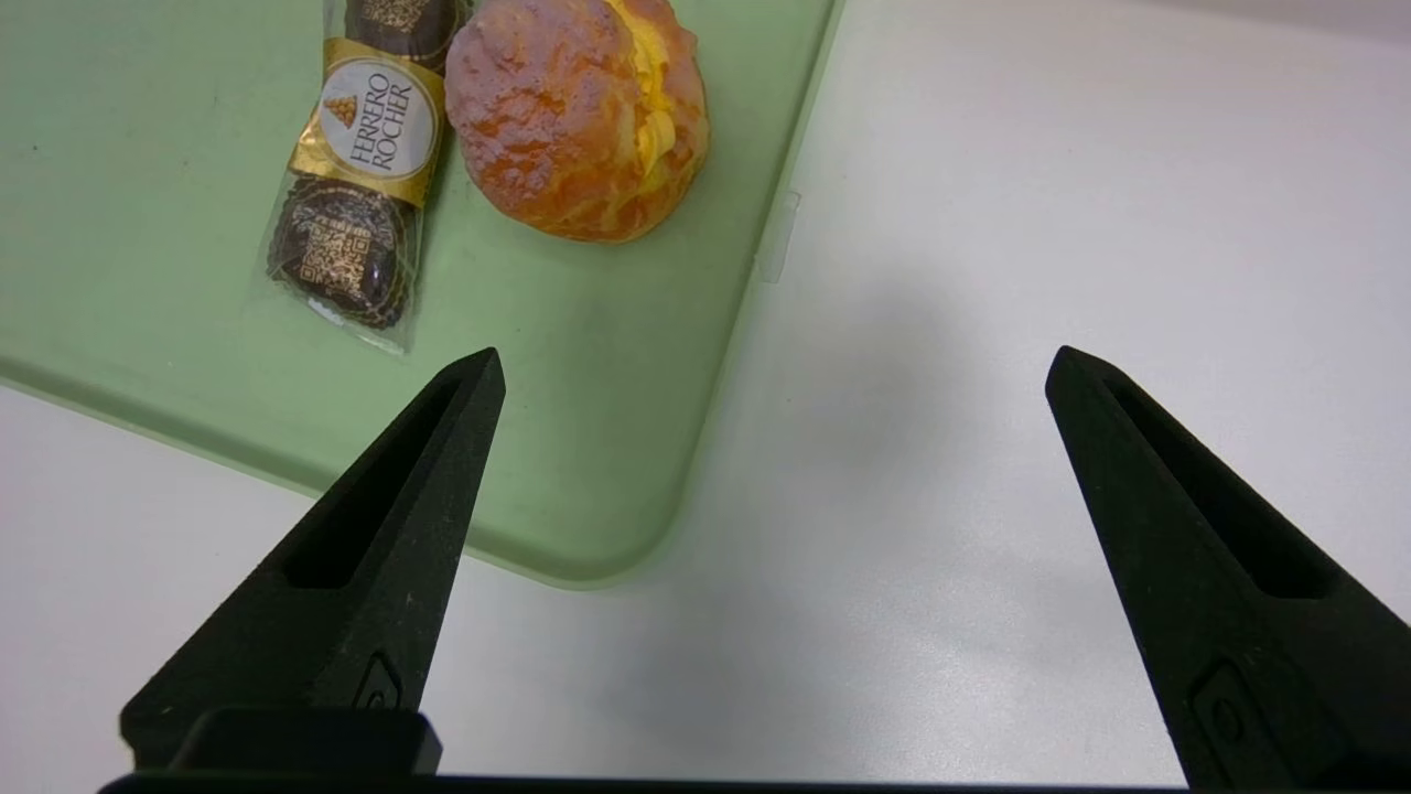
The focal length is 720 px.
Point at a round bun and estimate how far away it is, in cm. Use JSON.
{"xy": [575, 92], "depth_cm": 18.5}
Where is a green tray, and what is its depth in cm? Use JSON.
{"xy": [159, 89], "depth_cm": 27.0}
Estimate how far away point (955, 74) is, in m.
0.229
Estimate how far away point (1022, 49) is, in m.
0.227
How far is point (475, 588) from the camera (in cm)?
23.3
